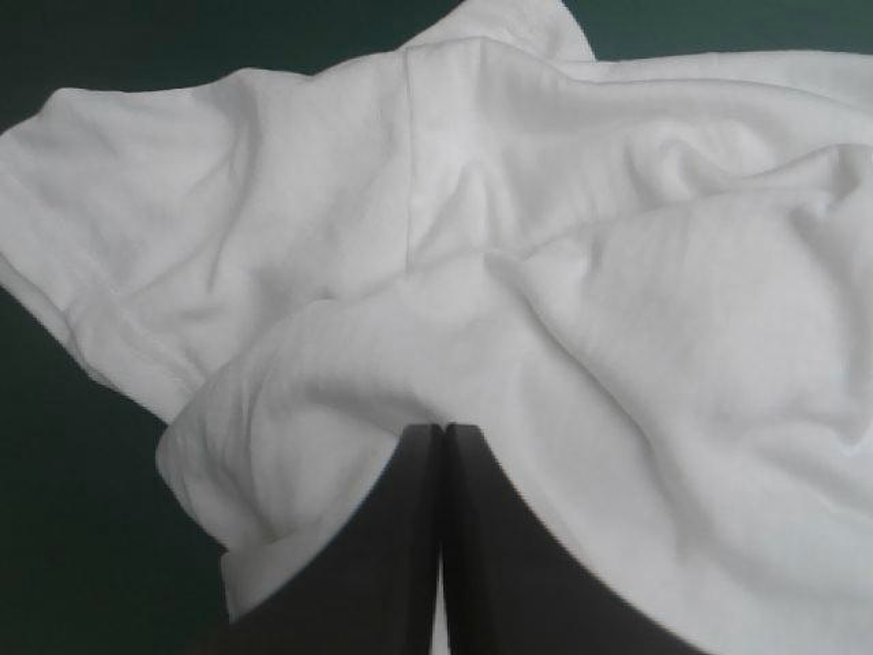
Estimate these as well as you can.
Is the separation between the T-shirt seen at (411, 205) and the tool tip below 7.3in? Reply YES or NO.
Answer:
YES
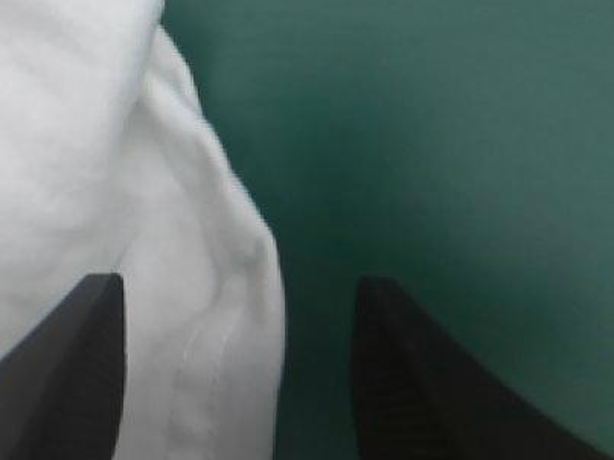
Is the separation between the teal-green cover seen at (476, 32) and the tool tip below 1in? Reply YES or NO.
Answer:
NO
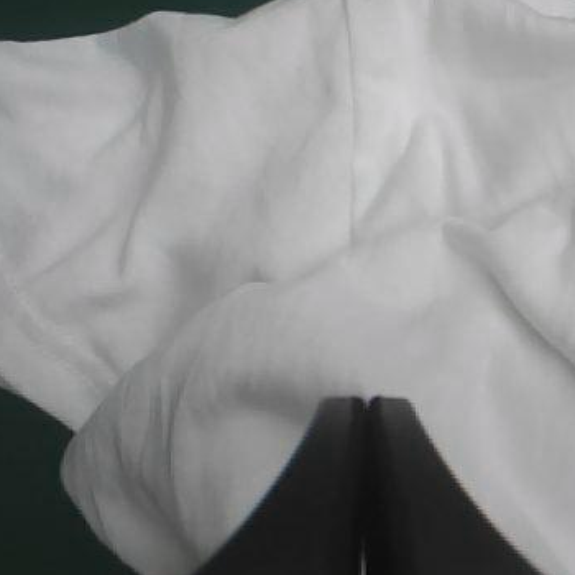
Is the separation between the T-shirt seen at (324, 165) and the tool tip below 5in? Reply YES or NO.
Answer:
YES
